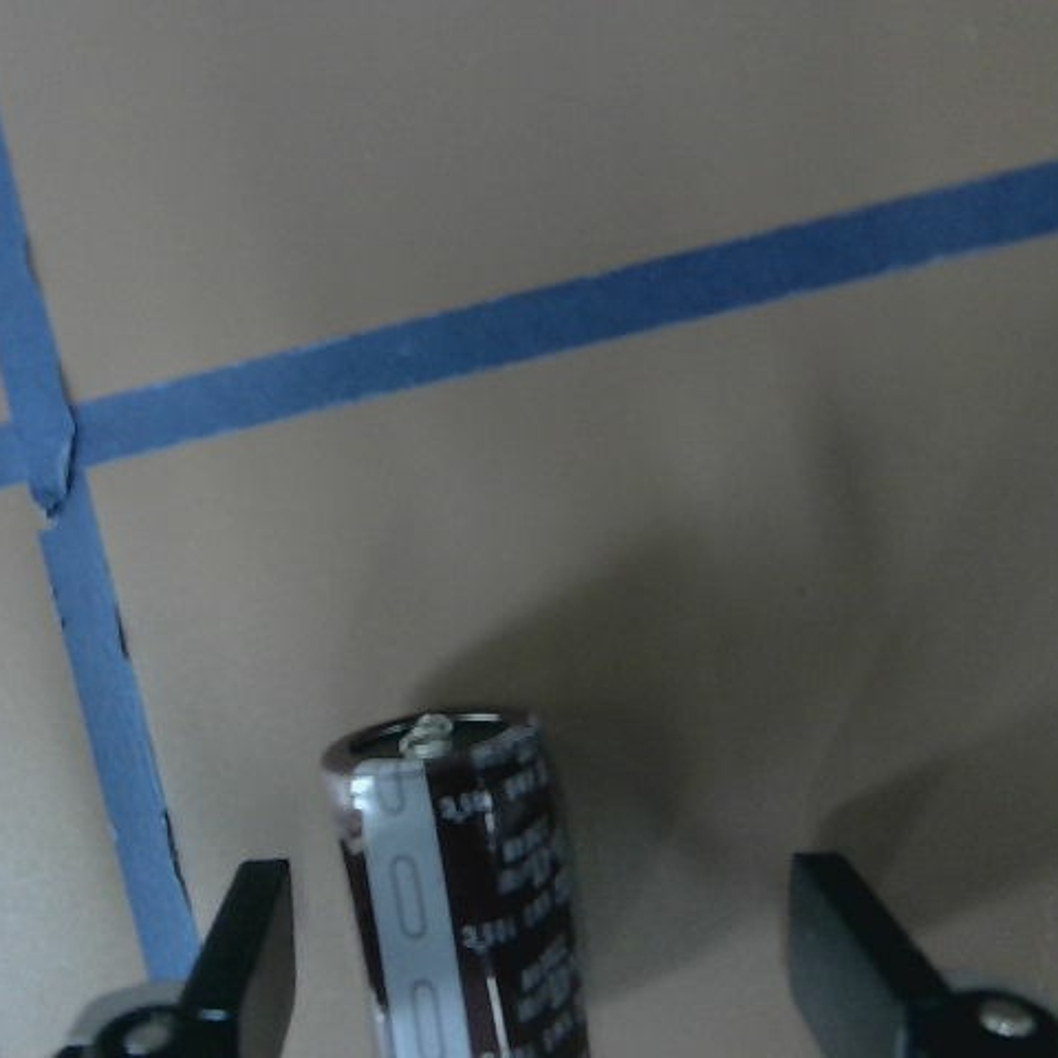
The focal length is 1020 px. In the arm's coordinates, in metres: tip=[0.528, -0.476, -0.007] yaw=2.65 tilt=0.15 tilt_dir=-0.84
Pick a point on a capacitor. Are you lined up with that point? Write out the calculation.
Capacitor: at (455, 889)
Spot straight below the gripper: (534, 898)
Gap right in the picture ≈ -0.007 m
Gap up in the picture ≈ 0.015 m
Picture right, in the arm's axes = (cos(yaw), sin(yaw)) = (cos(2.65), sin(2.65)) = (-0.882, 0.472)
Picture up, in the arm's axes = (-sin(yaw), cos(yaw)) = (-0.472, -0.882)
Move = gap right × picture right + gap up × picture up = -0.007 × (-0.882, 0.472) + 0.015 × (-0.472, -0.882) = (-0.001, -0.017) m
New position = tip + move = (0.528, -0.476) + (-0.001, -0.017) = (0.527, -0.493) m
Distance to move = √((-0.001)² + (-0.017)²) = 0.017 m
Lined up (within 0.02 m)? 0.017 < 0.02, so yes
